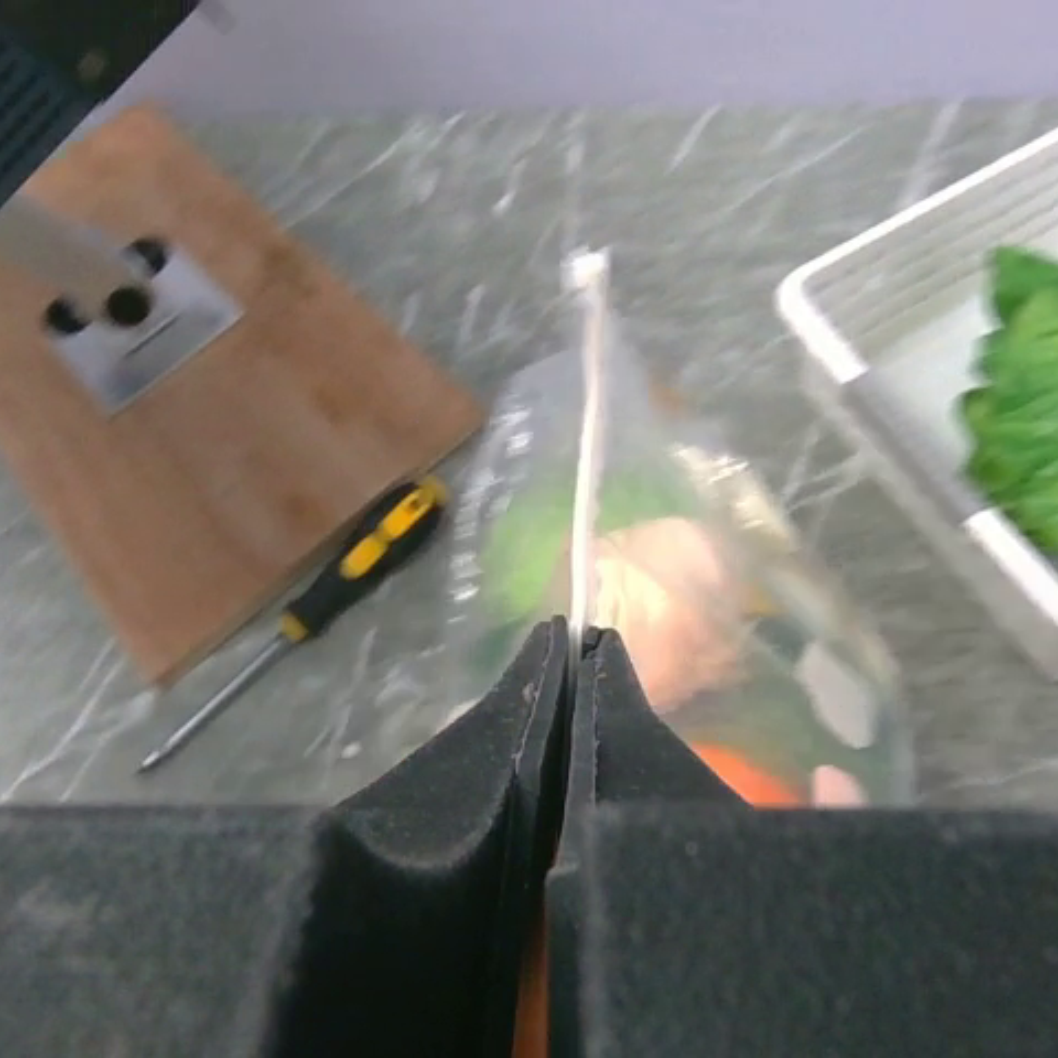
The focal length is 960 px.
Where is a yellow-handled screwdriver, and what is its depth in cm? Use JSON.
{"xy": [397, 527], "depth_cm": 47.7}
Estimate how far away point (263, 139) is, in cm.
69.2
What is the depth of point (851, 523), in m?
0.465
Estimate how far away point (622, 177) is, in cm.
61.0
